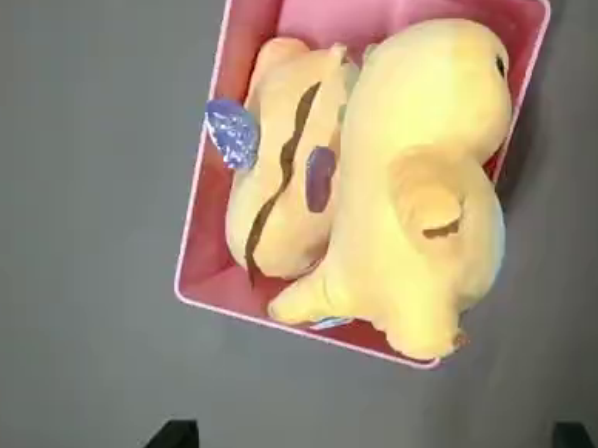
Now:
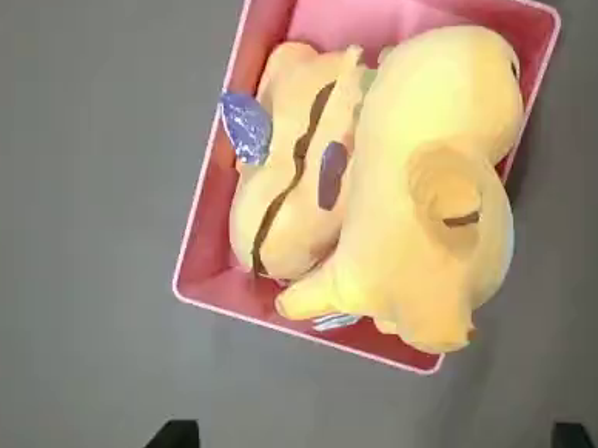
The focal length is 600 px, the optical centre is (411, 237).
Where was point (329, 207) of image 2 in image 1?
[319, 209]
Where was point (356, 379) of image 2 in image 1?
[363, 367]
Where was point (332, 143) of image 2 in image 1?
[316, 148]
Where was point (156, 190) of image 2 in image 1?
[158, 189]
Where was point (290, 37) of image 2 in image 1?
[280, 31]
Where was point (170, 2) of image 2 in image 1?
[158, 0]
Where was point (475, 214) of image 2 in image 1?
[455, 224]
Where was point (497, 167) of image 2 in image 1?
[485, 165]
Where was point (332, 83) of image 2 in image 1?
[316, 85]
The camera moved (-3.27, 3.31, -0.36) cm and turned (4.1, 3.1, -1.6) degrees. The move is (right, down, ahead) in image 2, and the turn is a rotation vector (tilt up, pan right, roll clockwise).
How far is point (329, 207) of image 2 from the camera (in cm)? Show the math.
In image 1: (319, 209)
Lens distortion: small
Corrected for the turn = (319, 209) rotated by (-4.1, -3.1, 1.6) degrees = (286, 249)
Parallax in x = 286 − 329 = -43 px
Pixels from centre = 286 − 411 = -125 px
Depth = (focal length × move right − pixels from centre × move ahead) ÷ parallax = (600 × (-3.27) − (-125) × (-0.36)) ÷ (-43) = (-1962 − 45) ÷ (-43) = -2007 ÷ (-43) = 46.7 cm
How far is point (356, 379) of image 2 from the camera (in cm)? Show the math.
In image 1: (363, 367)
Lens distortion: small
Corrected for the turn = (363, 367) rotated by (-4.1, -3.1, 1.6) degrees = (325, 412)
Parallax in y = 412 − 379 = 33 px
Pixels from centre = 412 − 237 = 175 px
Depth = (focal length × move down − pixels from centre × move ahead) ÷ parallax = (600 × 3.31 − 175 × (-0.36)) ÷ 33 = (1986 − (-63)) ÷ 33 = 2049 ÷ 33 = 62.1 cm
